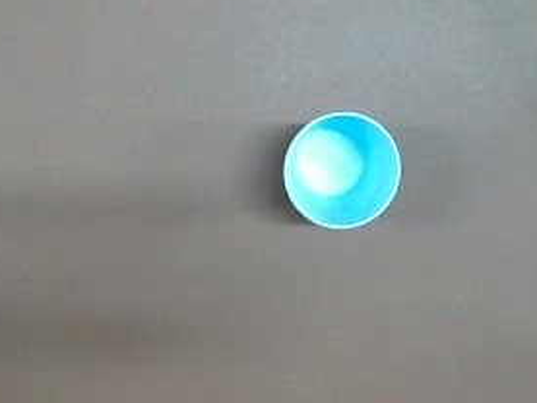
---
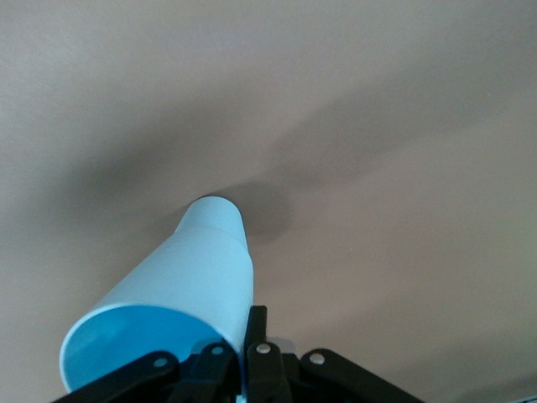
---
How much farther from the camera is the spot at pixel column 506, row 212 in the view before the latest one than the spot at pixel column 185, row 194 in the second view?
0.274 metres
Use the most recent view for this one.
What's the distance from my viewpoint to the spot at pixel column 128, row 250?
0.344 metres
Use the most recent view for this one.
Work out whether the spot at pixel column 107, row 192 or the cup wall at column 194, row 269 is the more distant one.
The spot at pixel column 107, row 192
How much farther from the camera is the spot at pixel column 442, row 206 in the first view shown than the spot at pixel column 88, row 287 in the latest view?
0.222 metres
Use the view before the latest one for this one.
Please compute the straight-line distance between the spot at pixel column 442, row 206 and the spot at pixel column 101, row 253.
0.266 metres
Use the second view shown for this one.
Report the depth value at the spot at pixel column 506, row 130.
0.299 metres
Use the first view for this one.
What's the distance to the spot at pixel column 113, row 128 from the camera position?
0.575 metres
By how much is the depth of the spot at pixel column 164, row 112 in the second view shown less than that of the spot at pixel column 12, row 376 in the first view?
0.323 metres
